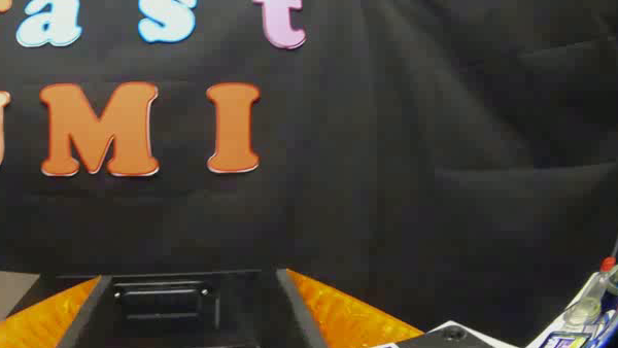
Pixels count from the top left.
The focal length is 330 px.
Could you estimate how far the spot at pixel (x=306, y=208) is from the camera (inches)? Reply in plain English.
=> It's 46.2 inches away.
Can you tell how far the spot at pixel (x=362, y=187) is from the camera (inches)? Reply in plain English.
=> I'd say 49.7 inches.
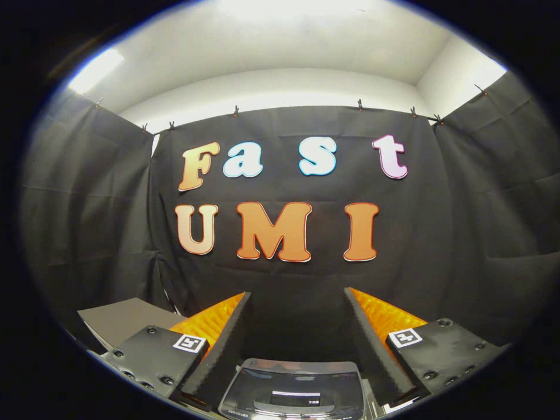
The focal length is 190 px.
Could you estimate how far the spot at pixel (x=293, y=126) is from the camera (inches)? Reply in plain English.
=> It's 39.7 inches away.
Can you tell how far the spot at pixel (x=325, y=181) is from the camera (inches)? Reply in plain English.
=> I'd say 35.5 inches.
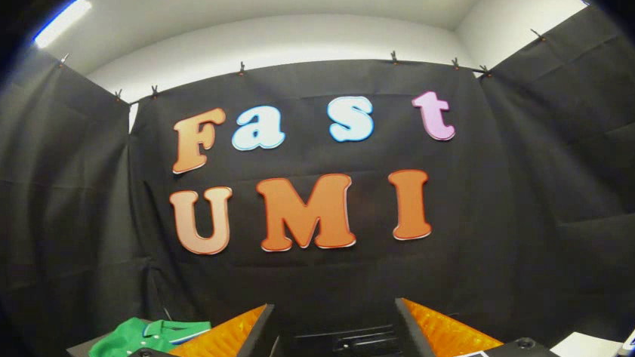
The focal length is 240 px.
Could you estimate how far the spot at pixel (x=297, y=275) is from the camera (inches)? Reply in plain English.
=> It's 36.1 inches away.
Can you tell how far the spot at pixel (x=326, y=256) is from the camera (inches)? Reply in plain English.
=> I'd say 36.4 inches.
